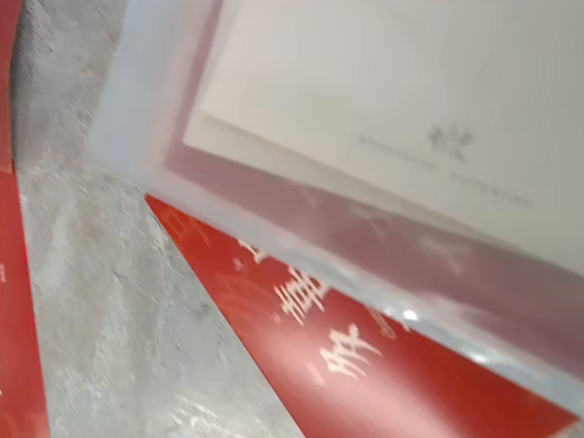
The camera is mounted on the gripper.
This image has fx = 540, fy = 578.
Is the point at <513, 355> more than 80 millimeters from where the picture was taken? Yes or no?
Answer: Yes
Which is closer to the camera if you compare the point at <52, 82> and the point at <270, 69>? Tell me briefly.
Answer: I'd say the point at <270, 69>.
What's the camera's distance to the point at <49, 277>? (Unit: millimetres) Tell me briefly.
Answer: Somewhere near 240 millimeters.
Does the camera see the point at <51, 343> from a shorter distance than the point at <368, 276>? Yes or no?
Answer: No
How far is the point at <33, 152> from where the picture was taken? (Unit: millimetres) Tell me briefly.
Answer: 243 millimeters or so.
In three-dimensional space, how far apart are the point at <49, 277> and the point at <270, 69>? (Unit: millimetres) Tell me briefly.
Answer: Best guess: 144 millimeters.
